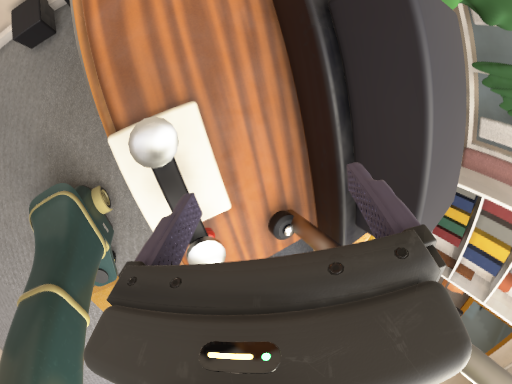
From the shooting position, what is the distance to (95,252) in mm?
741

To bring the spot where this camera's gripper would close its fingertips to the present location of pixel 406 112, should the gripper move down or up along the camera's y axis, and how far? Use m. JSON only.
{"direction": "up", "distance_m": 0.081}

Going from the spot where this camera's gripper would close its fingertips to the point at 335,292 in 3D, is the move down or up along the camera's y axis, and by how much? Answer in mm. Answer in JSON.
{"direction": "down", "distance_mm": 27}

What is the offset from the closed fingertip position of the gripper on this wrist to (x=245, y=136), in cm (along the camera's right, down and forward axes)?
(-2.5, -7.6, 14.3)

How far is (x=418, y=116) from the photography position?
0.543ft

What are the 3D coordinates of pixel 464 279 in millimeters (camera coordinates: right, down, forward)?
(2083, 874, 1316)

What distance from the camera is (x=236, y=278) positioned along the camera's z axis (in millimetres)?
61

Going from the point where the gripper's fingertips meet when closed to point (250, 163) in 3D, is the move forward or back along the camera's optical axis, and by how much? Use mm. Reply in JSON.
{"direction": "forward", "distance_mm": 160}

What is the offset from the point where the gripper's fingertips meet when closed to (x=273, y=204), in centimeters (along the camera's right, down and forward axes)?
(1.9, 2.2, 20.4)

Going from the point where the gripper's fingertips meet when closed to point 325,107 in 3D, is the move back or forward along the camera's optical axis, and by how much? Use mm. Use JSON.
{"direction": "forward", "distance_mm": 104}

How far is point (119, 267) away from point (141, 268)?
1473mm

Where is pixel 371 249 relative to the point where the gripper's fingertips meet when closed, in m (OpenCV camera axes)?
(0.025, 0.018, -0.096)

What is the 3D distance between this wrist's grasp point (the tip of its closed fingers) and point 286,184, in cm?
20.6

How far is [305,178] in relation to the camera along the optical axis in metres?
0.367

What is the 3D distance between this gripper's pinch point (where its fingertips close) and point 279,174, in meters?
0.193

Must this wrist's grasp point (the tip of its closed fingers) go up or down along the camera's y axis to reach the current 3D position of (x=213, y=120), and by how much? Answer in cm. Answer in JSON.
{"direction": "up", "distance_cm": 9.2}

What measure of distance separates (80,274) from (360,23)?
0.986 metres

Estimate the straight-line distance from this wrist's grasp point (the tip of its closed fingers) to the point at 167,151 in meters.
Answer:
0.083

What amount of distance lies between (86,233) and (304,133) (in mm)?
939

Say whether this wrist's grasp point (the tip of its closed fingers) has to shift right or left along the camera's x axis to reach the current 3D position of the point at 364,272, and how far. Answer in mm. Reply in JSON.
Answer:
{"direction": "right", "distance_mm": 19}
